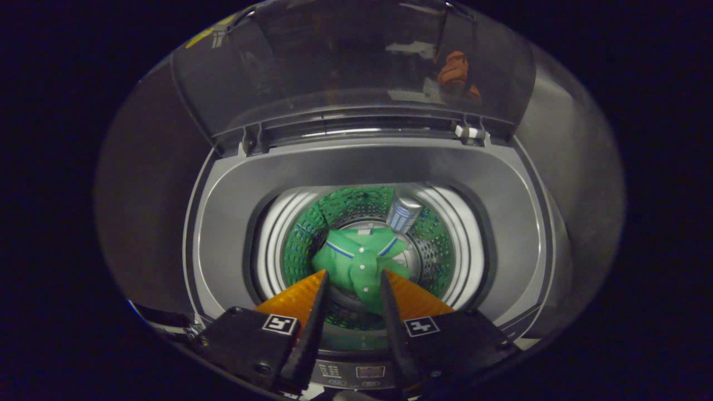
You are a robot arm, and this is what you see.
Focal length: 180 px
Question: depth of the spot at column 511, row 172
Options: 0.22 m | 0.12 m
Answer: 0.12 m

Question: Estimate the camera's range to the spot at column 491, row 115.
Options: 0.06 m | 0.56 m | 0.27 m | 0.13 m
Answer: 0.13 m

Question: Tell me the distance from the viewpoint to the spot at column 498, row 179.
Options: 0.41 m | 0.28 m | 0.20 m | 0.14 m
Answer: 0.14 m

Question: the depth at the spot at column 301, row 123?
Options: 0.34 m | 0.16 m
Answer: 0.16 m

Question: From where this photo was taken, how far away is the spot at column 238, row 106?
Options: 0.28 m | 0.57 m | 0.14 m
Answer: 0.14 m

